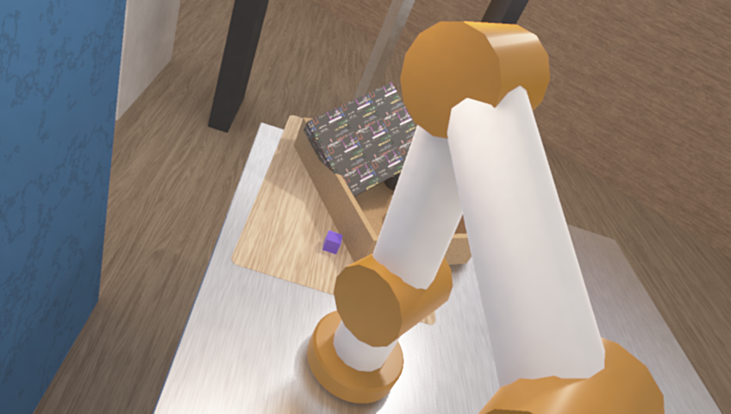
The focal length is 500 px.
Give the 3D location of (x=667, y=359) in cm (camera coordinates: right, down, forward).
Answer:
(62.0, 31.2, 102.4)

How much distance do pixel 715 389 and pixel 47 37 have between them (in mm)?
2869

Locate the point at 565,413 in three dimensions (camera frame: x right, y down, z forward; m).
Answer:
(0.123, 0.127, 0.307)

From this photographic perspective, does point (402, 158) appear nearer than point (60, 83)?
No

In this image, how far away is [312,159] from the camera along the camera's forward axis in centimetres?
104.5

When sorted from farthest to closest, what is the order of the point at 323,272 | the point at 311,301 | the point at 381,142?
the point at 381,142 > the point at 323,272 > the point at 311,301

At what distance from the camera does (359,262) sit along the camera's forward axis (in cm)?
60.4

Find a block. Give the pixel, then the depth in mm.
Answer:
[332,242], 880 mm

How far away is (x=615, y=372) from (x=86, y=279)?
1346 mm

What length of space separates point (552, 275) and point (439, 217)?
183 mm

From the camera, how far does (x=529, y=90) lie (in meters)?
0.482

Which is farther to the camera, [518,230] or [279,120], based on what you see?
[279,120]

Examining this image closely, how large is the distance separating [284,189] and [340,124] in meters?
0.169

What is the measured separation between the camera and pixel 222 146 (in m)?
2.394

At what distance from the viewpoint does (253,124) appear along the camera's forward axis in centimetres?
264.6

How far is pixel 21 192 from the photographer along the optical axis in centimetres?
81.2

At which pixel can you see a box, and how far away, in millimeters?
[364,138], 982 millimeters

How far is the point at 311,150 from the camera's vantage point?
1.049 metres

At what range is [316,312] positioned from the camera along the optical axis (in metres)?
0.776
